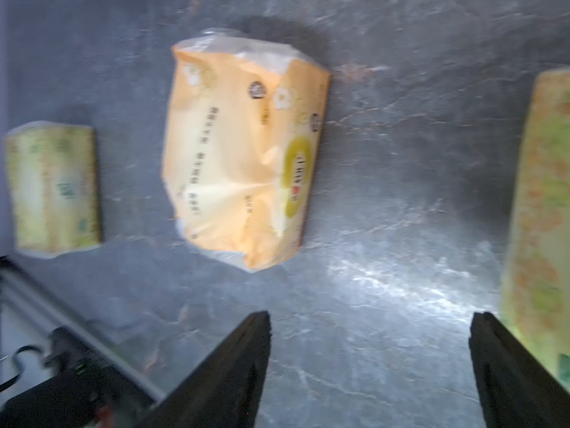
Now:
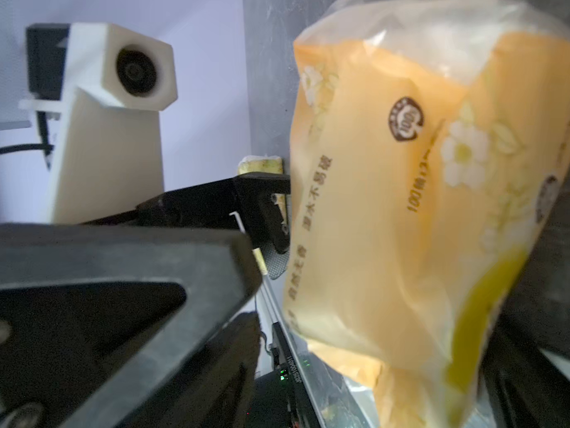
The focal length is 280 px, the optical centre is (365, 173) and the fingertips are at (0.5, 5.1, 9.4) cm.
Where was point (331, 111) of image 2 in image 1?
[214, 86]
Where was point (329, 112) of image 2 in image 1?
[213, 87]
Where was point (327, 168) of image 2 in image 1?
[216, 112]
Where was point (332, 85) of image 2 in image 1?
[212, 74]
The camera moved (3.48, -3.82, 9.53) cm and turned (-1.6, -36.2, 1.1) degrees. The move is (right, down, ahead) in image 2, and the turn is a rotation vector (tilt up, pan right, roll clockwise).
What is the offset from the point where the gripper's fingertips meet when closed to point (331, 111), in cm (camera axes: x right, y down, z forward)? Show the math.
Same point in image 1: (214, 86)
Lens distortion: small
With the camera's turn undone = (214, 86) rotated by (1.6, 36.2, -1.1) degrees = (402, 89)
Disparity in x = 402 - 331 = 71 px
Pixels from centre = 402 - 365 = 37 px
Depth = (focal length * move right - pixels from centre * move ahead) / disparity = (280 * 3.48 - 37 * 9.53) / 71 = (974.4 - 352.61) / 71 = 621.79 / 71 = 8.8 cm
Right of the camera = (x - centre x) * depth / focal length = (331 - 365) * 8.8 / 280 = -1.1 cm
Down from the camera = (y - centre y) * depth / focal length = (111 - 173) * 8.8 / 280 = -1.9 cm
Offset = (right, down, depth) - fingertips = (-1.1, -1.9, 8.8) - (0.5, 5.1, 9.4) = (-1.6, -7.0, -0.6) cm
Between the fingers? no
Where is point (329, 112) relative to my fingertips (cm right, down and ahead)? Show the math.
Same point in image 1: (213, 87)
Lens distortion: small
With the camera's turn undone = (213, 87) rotated by (1.6, 36.2, -1.1) degrees = (401, 90)
Disparity in x = 401 - 329 = 72 px
Pixels from centre = 401 - 365 = 36 px
Depth = (focal length * move right - pixels from centre * move ahead) / disparity = (280 * 3.48 - 36 * 9.53) / 72 = (974.4 - 343.08) / 72 = 631.32 / 72 = 8.8 cm
Right of the camera = (x - centre x) * depth / focal length = (329 - 365) * 8.8 / 280 = -1.1 cm
Down from the camera = (y - centre y) * depth / focal length = (112 - 173) * 8.8 / 280 = -1.9 cm
Offset = (right, down, depth) - fingertips = (-1.1, -1.9, 8.8) - (0.5, 5.1, 9.4) = (-1.6, -7.0, -0.6) cm
Between the fingers? no
